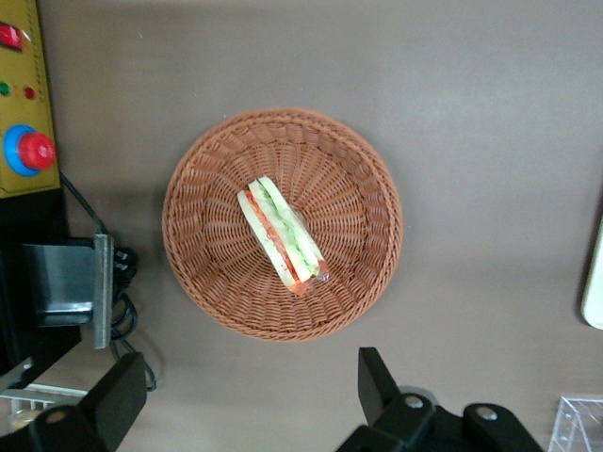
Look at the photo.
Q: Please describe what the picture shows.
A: Seen from above, a sandwich lies in a round brown wicker basket on a grey surface, with black gripper parts along the lower edge and a yellow control box with a red button at the upper left.
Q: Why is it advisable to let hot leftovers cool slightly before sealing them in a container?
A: Cooling releases steam that would otherwise condense inside the container and make the food soggy.
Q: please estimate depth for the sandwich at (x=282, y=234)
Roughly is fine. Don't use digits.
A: Forty centimetres.
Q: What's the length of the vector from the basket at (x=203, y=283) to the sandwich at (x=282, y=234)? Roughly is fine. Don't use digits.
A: Fifteen centimetres.
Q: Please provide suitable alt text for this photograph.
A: Overhead view of a wrapped sandwich in a round woven basket on a plain grey surface.
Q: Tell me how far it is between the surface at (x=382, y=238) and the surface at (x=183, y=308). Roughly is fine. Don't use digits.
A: Thirty centimetres.
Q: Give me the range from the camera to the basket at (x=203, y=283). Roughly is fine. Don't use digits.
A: Forty-eight centimetres.
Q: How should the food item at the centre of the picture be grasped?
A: It should be held gently along its long sides so that the soft bread and filling are not crushed.
